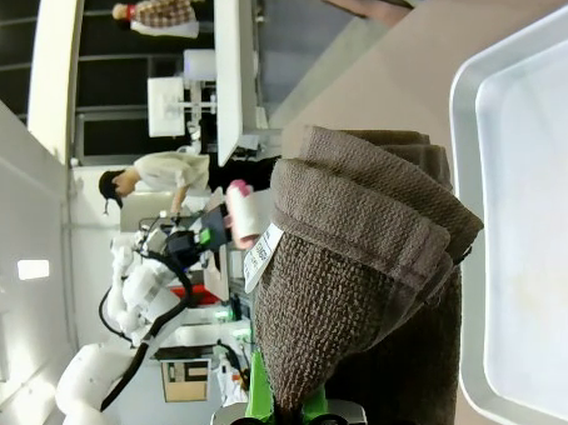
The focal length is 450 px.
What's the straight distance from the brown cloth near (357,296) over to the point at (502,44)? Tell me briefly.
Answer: 0.36 m
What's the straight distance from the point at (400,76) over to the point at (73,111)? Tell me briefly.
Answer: 5.50 m
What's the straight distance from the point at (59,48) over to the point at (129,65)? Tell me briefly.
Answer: 1.06 m
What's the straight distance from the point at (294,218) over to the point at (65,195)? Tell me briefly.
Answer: 5.70 m
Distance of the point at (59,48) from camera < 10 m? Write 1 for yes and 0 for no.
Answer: 1
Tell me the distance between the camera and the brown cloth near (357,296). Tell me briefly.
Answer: Around 0.12 m.
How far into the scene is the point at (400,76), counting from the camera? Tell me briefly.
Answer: Approximately 0.60 m.
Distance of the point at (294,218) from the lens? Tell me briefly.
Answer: About 0.12 m from the camera.
